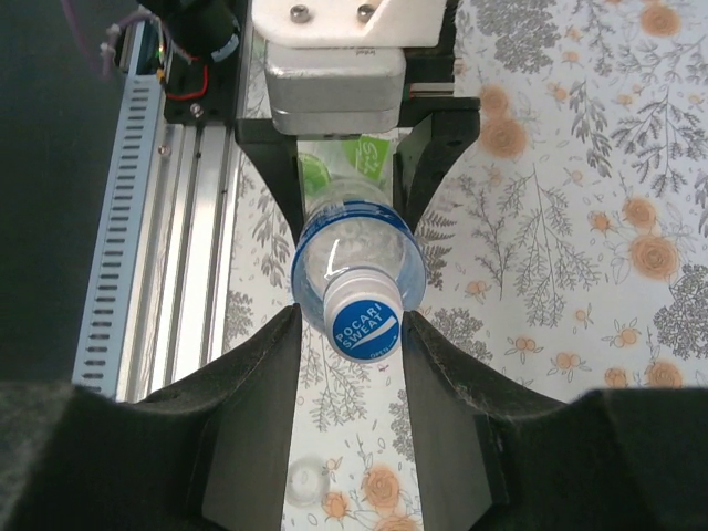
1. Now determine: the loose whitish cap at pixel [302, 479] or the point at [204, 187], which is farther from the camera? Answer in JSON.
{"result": "point at [204, 187]"}
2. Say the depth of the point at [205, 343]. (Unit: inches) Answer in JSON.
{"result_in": 14.9}
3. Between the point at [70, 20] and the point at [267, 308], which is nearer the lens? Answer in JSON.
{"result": "point at [267, 308]"}
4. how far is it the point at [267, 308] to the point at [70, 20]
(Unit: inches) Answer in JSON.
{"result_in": 15.7}
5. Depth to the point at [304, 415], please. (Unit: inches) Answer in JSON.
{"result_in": 14.1}
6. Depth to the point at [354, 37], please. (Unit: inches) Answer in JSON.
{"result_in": 4.9}
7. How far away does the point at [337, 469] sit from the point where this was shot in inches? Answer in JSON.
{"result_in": 13.6}
